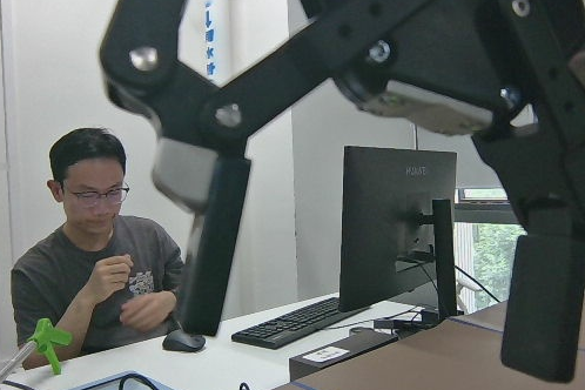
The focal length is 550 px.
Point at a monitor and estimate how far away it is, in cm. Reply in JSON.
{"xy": [398, 190], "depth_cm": 116.9}
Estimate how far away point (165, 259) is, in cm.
165.0
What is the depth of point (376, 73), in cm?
12.0
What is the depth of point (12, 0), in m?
2.285
